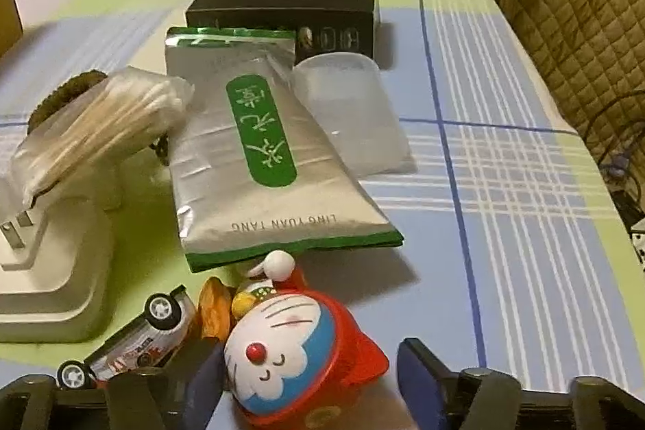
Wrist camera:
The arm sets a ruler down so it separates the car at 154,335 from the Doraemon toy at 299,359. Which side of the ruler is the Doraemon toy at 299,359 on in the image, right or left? Right.
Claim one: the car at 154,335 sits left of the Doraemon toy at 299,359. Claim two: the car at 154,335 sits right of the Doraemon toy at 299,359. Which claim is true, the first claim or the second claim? The first claim.
